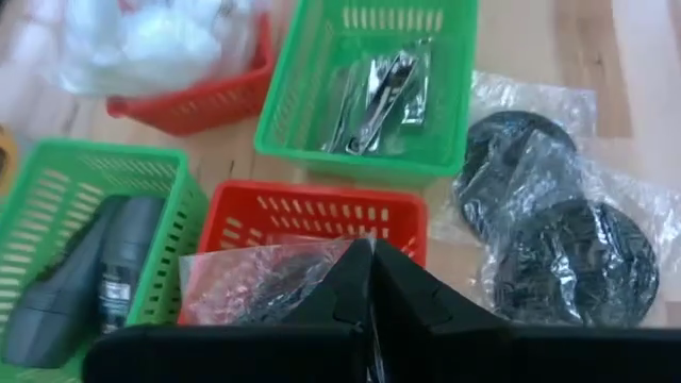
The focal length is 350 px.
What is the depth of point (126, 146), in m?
0.206
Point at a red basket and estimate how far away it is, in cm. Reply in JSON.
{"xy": [185, 112], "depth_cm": 23.3}
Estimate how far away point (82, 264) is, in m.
0.206
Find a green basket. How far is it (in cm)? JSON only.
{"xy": [344, 30], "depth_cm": 27.8}
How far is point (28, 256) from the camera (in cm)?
21.6
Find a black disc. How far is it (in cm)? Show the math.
Location: (578, 276)
Endpoints: (502, 259), (655, 265)
Size in the image = sqrt((655 - 502)^2 + (265 - 259)^2) = 153 px
True size ≈ 8.0 cm
Depth = focal length * true size / size in the image = 350 * 8.0 / 153 = 18.3 cm
